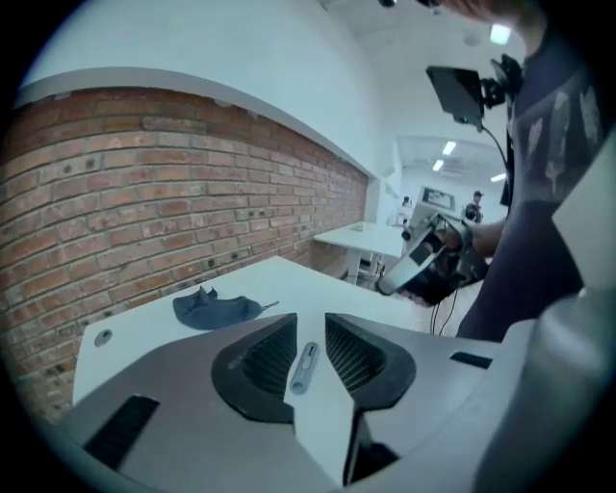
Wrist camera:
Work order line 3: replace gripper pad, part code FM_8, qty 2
[request] Work out how far the knife at <303, 366> is from the camera's viewpoint.
[reply] ~19.6 cm
[request] what depth is the point at <194, 233> at
[reply] ~44.0 cm
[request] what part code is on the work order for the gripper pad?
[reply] The part code for the gripper pad is FM_8.
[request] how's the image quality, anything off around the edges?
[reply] Fisheye distortion with dark rounded corners, a bit soft
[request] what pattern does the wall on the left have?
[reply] It has rows of reddish-brown bricks with lighter mortar lines between them.
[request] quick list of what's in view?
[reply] Gripper jaws, small grey handheld tool, dark fabric-like item, white tables, wall, people, handheld device
